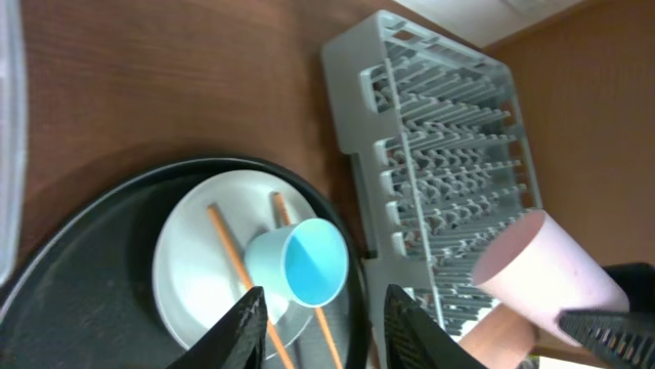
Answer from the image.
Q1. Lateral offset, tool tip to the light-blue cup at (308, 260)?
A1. Left: 1.9cm

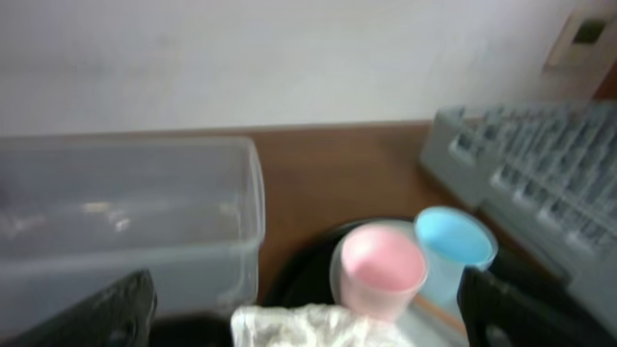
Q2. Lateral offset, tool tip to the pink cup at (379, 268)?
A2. Right: 6.8cm

